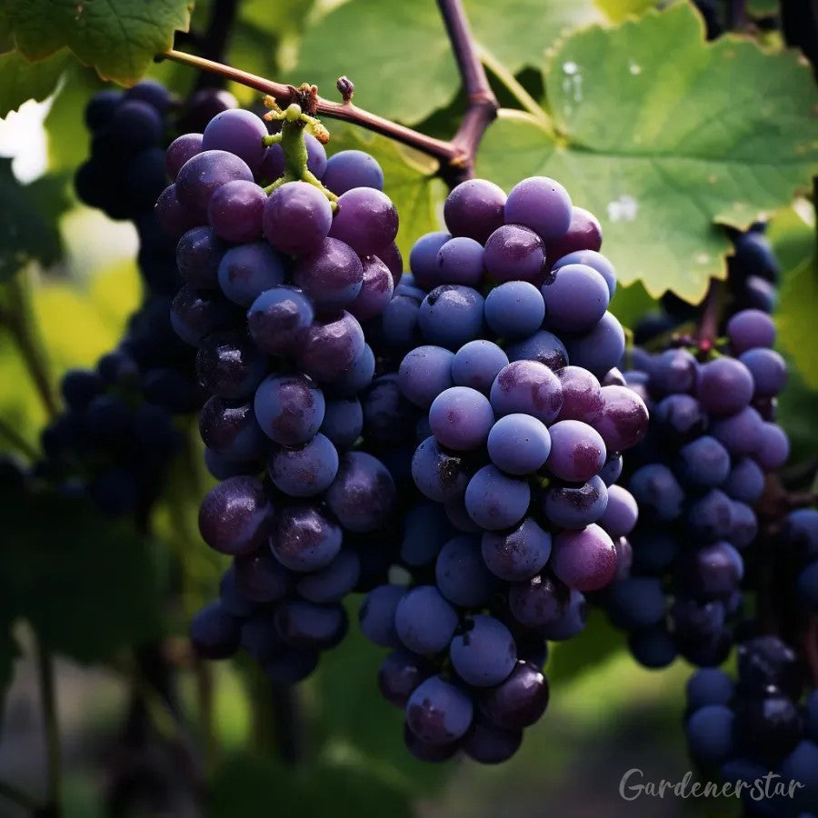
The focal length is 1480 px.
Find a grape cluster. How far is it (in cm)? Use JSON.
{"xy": [495, 459], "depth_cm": 32.5}
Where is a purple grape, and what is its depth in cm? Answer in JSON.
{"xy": [235, 515], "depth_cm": 33.9}
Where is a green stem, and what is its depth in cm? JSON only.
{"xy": [515, 88], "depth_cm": 45.4}
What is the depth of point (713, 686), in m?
0.409
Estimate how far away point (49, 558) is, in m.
0.536
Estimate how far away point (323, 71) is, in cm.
49.6
